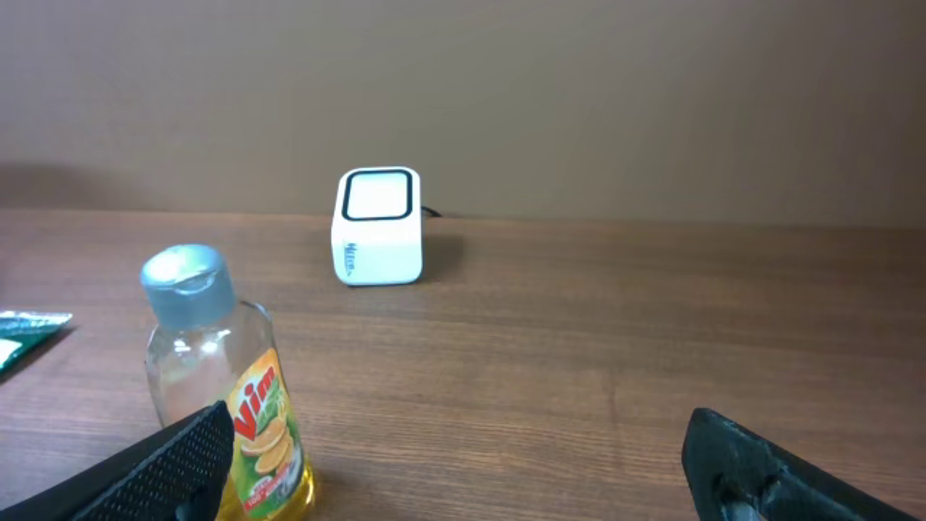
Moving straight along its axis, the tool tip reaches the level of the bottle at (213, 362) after 3.5 inches.
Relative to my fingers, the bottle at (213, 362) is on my left.
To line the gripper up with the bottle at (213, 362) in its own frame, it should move 4.1 inches to the left and 2.0 inches down.
